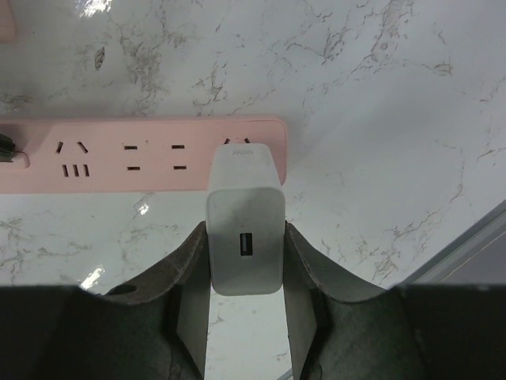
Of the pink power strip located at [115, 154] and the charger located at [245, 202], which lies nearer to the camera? charger
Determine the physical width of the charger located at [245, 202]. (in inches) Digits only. 1.3
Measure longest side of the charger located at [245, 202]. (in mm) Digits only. 76
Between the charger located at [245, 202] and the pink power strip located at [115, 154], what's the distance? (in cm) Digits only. 10.2
